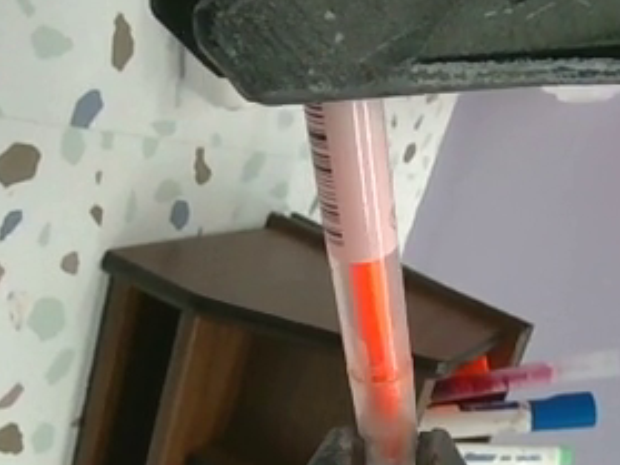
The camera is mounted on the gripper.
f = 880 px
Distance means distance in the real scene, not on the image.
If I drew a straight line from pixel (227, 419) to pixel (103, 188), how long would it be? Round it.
5 inches
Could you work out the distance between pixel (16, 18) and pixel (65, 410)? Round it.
6 inches
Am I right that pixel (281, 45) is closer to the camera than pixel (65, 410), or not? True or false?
true
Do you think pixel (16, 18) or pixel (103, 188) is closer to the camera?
pixel (16, 18)
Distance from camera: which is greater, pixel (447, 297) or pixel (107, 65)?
pixel (447, 297)
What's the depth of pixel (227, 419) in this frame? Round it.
15 inches
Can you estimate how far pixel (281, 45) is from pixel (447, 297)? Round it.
13 inches
